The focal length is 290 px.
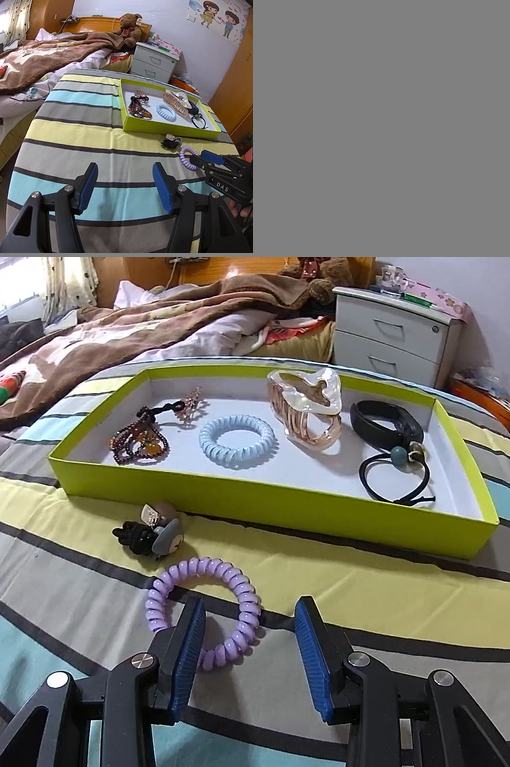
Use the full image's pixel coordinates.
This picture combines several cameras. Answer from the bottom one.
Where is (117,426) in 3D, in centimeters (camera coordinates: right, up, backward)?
(-11.8, 7.7, -22.6)

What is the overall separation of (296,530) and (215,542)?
1.71 inches

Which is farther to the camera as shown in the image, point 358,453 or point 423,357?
point 423,357

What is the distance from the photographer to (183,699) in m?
0.070

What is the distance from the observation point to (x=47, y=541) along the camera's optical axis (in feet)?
0.500

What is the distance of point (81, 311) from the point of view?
1645mm

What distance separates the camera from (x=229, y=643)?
0.362 feet

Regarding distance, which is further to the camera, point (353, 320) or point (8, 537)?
point (353, 320)

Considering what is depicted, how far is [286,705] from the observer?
0.317 ft

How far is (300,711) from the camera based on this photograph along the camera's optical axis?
0.095m

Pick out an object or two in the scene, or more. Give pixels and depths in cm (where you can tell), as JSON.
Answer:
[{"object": "blue coil tie", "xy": [238, 440]}, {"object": "grey charm", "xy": [151, 535], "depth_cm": 13.6}, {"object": "beaded bracelet", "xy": [139, 445]}, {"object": "green tray", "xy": [250, 504], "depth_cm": 14.4}, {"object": "purple coil hair tie", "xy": [249, 607]}]

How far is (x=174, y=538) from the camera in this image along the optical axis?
0.135 m

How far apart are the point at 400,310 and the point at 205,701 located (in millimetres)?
1008

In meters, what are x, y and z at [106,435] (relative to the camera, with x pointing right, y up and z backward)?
(-0.122, 0.066, -0.213)

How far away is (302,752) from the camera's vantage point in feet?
0.270

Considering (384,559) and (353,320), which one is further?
(353,320)

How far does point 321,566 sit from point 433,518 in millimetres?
61

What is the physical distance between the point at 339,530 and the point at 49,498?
20.0 centimetres
